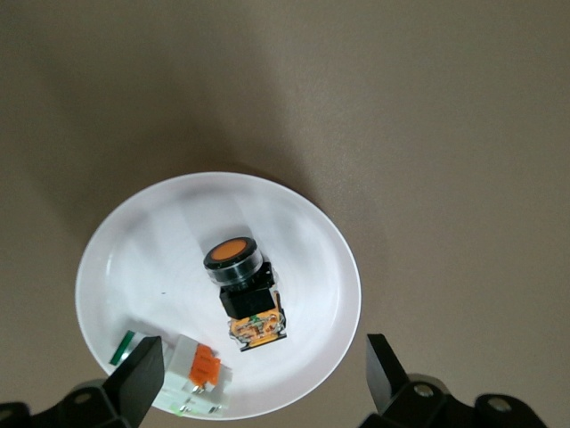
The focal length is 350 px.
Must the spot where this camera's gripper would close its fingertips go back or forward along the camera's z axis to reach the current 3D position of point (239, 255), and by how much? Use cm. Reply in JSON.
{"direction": "forward", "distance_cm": 4.2}

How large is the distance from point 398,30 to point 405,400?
0.637 feet

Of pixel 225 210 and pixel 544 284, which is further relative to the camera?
pixel 544 284

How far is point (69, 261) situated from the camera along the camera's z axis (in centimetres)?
22.7

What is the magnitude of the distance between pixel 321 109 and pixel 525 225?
17.2 centimetres

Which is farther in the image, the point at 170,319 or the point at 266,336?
the point at 170,319

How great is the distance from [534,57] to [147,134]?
24.3 cm

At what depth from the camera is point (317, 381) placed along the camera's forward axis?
25.0 centimetres

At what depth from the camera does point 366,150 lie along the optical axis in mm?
221

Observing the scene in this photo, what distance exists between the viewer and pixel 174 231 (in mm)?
222

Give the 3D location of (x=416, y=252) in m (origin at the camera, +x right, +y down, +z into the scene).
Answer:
(0.093, 0.027, 0.247)

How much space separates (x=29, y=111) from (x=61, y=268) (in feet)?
0.33

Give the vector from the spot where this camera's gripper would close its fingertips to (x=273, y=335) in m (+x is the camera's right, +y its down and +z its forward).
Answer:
(0.002, 0.018, 0.058)

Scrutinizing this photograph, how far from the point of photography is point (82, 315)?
0.22 m

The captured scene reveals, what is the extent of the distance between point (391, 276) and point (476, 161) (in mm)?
98

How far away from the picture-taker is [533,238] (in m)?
0.25

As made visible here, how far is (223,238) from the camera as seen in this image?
0.23m

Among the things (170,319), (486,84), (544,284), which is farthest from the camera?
(544,284)

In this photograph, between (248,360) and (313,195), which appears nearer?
(313,195)

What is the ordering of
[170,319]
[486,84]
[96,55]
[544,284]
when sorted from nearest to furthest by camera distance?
1. [96,55]
2. [486,84]
3. [170,319]
4. [544,284]

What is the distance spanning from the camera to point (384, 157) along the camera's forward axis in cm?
22.4

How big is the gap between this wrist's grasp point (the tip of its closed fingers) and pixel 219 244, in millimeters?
81

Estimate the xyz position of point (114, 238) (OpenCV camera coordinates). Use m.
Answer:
(-0.108, 0.014, 0.215)

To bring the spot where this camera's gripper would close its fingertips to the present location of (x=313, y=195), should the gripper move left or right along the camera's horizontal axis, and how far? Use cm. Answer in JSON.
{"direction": "right", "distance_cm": 2.8}

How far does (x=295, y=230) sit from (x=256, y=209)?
0.03 metres

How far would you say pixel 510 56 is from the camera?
0.21 metres

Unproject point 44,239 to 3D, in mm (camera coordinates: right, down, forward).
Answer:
(-157, 15, 221)
